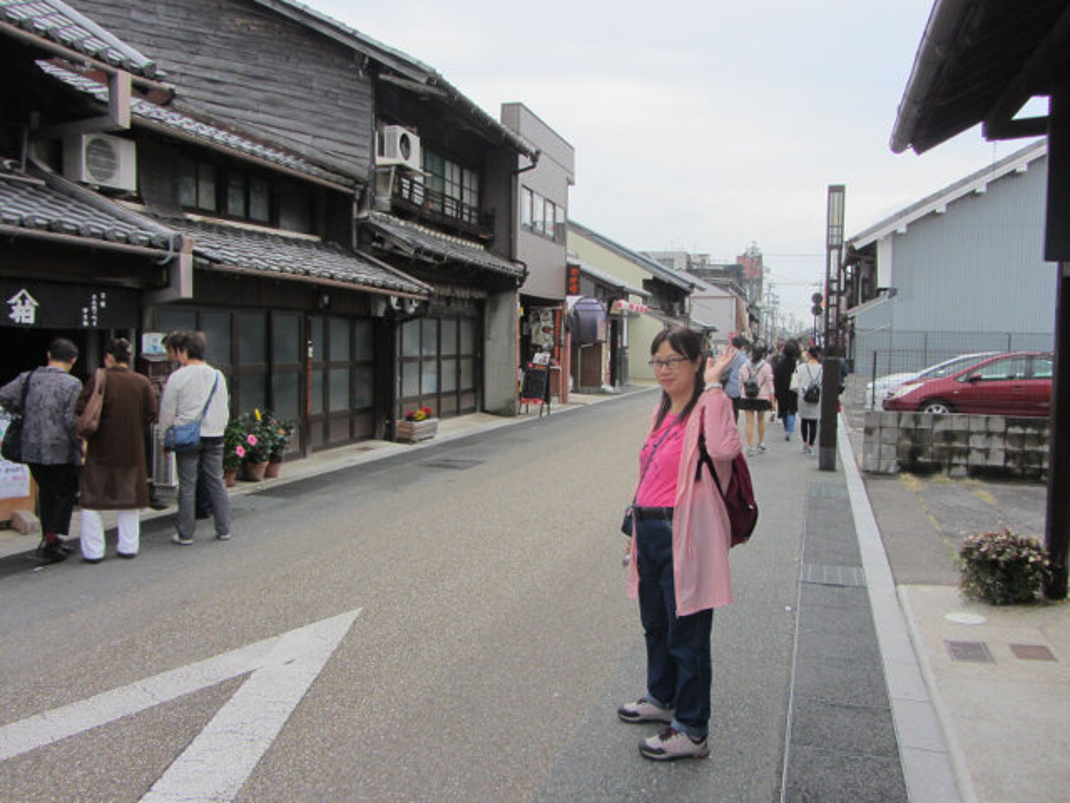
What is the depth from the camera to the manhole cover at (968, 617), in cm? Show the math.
Edge pixels: (944, 616), (986, 620)
Physical span parallel to the image plane ~ 27.6 cm
Apparent span = sqrt((986 - 944)**2 + (620 - 616)**2) = 42 px
Focal length ~ 820 px
Depth = focal length * physical span / apparent span = 820 * 27.6 / 42 = 538.9 cm
